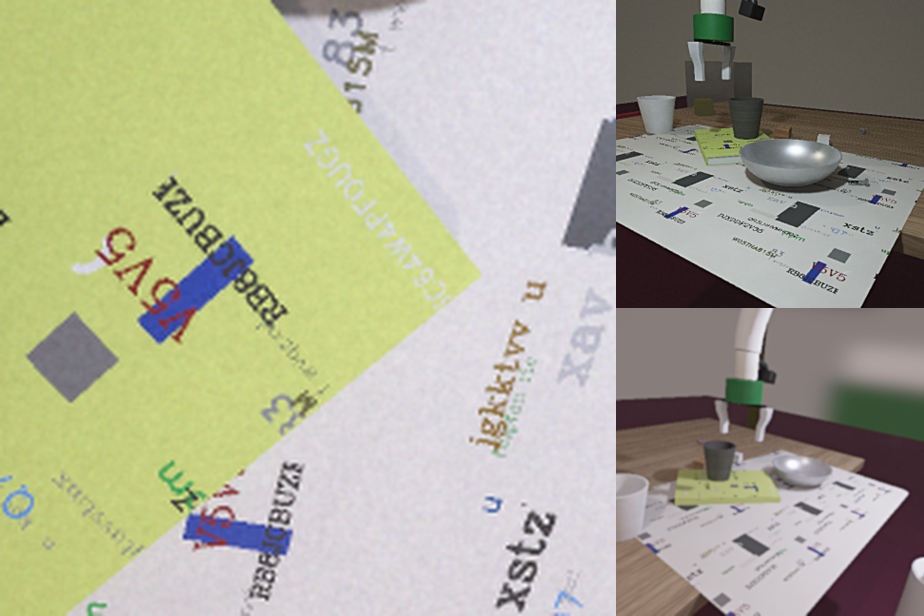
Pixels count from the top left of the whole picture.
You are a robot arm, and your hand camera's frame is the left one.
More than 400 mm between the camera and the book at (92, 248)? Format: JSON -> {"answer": false}
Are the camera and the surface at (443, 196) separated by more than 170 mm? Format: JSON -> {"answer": true}
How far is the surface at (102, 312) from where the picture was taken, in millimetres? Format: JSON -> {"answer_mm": 227}
